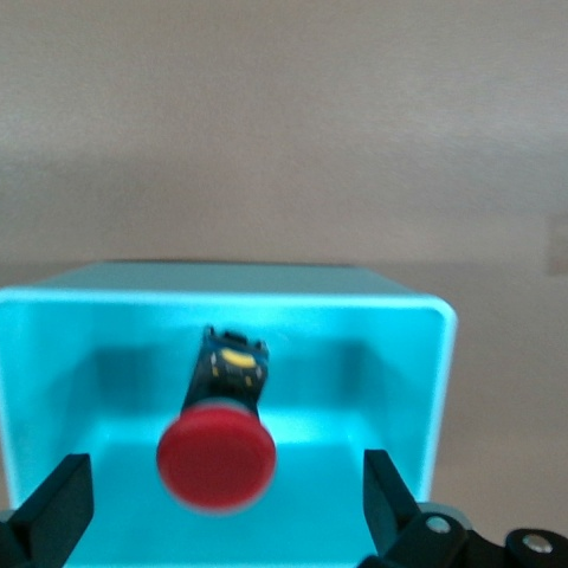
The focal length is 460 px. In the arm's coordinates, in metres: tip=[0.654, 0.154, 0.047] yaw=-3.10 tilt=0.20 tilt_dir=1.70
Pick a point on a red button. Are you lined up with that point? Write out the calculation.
Red button: pixel (218, 451)
Where the gripper would land: (230, 462)
Offset right in the picture ≈ -0.002 m
Offset up in the picture ≈ 0.018 m
Picture right, in the arm's axes = (cos(yaw), sin(yaw)) = (cos(-3.10), sin(-3.10)) = (-0.999, -0.042)
Picture up, in the arm's axes = (-sin(yaw), cos(yaw)) = (0.042, -0.999)
Move = offset right * picture right + offset up * picture up = -0.002 * (-0.999, -0.042) + 0.018 * (0.042, -0.999) = (0.003, -0.018) m
Goal = tip + move = (0.654, 0.154) + (0.003, -0.018) = (0.657, 0.136) m
Distance to move = sqrt(0.003^2 + (-0.018)^2) = 0.018 m
Lined up (within 0.02 m)? 0.018 < 0.02, so yes
